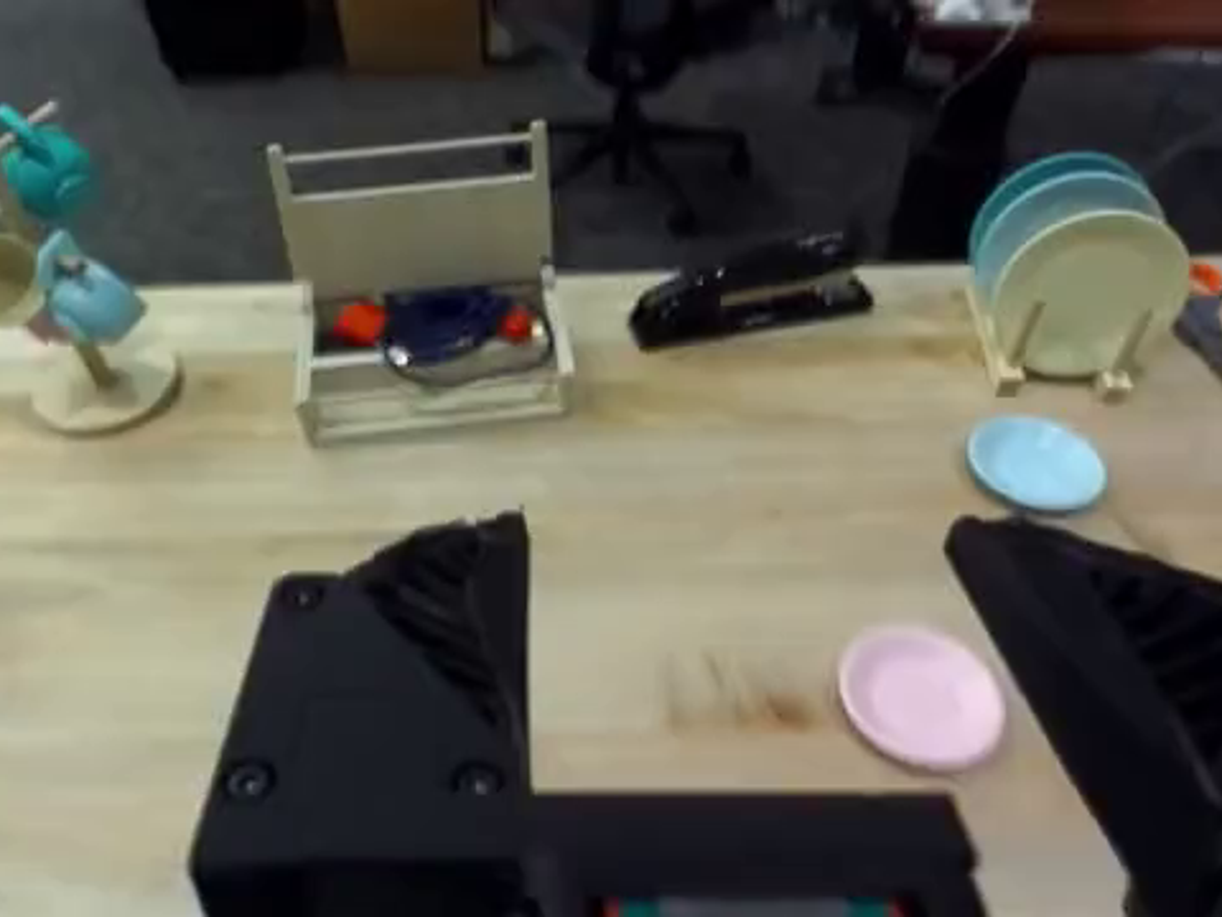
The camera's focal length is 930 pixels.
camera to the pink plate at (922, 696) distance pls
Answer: Roughly 47.6 centimeters
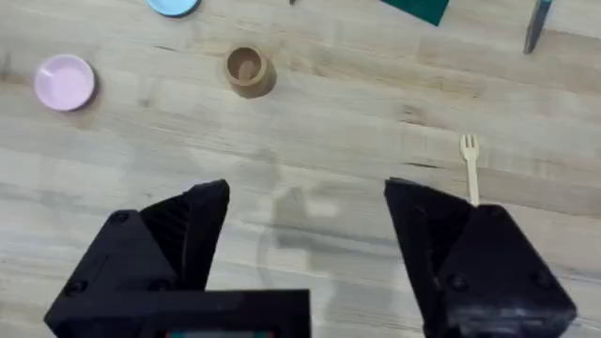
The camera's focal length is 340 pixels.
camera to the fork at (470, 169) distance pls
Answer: Roughly 49.2 centimeters
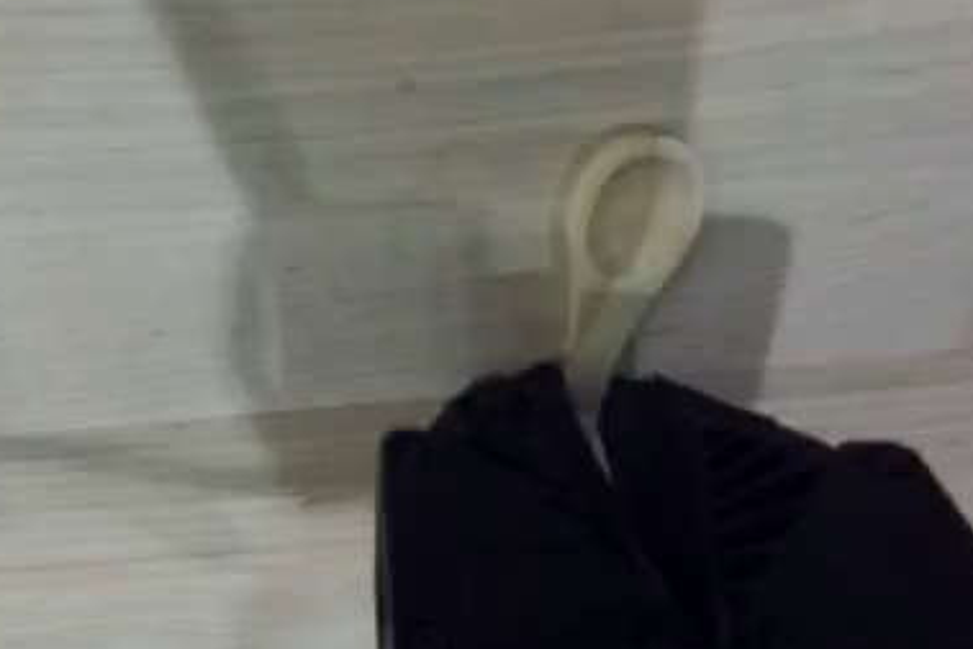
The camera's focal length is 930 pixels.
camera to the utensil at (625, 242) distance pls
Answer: Roughly 18.3 centimeters
